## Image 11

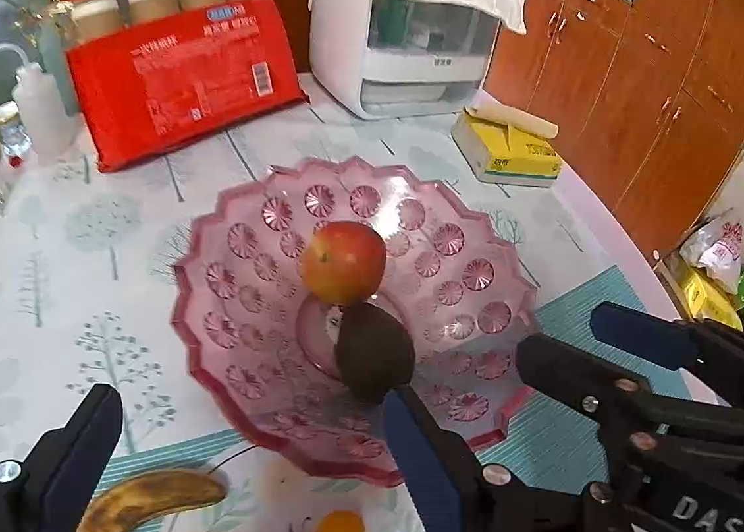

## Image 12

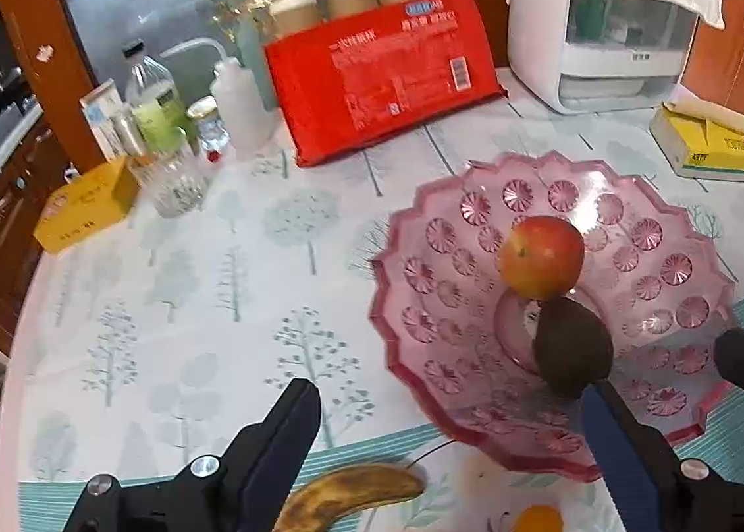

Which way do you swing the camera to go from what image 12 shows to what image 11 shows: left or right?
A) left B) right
B
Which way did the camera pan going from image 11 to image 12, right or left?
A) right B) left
B
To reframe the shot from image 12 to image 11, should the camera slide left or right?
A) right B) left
A
